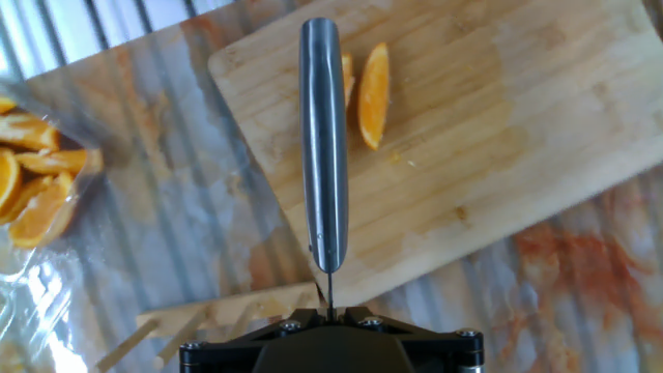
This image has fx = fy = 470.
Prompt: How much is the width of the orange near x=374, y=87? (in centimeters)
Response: 2.2 cm

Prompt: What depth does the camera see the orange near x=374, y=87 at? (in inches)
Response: 14.2 in

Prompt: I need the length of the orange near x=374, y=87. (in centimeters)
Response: 7.8 cm

